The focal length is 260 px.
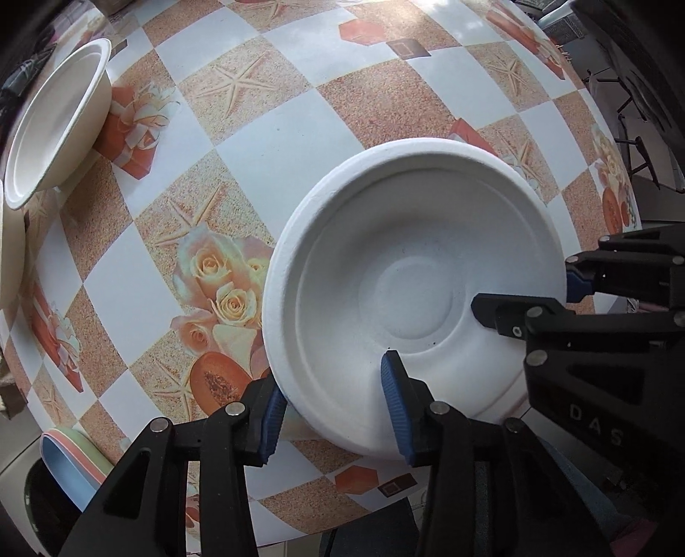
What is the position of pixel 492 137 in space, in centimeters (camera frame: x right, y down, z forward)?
(9.6, -9.4, 12.2)

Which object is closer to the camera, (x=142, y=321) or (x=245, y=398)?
(x=245, y=398)

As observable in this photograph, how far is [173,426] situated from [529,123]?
25.9 cm

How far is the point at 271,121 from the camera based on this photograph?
0.370 ft

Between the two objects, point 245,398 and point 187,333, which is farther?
point 187,333

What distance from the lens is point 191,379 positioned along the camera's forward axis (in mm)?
126

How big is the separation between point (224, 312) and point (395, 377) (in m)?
0.09

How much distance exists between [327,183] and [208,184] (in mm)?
71

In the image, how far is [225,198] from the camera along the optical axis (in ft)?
0.38

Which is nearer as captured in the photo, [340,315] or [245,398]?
[245,398]

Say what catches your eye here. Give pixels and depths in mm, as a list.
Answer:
- white plate [411, 282]: 124 mm
- table [274, 128]: 114 mm

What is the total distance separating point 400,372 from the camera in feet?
0.32

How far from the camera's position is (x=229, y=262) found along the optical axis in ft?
0.40

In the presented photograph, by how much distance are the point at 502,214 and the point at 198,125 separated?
16.0cm

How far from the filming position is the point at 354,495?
143 millimetres

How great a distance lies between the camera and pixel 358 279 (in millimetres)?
119

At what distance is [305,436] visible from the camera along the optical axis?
0.13 m

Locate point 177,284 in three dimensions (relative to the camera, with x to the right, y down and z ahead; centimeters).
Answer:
(-8.2, -0.3, 11.9)
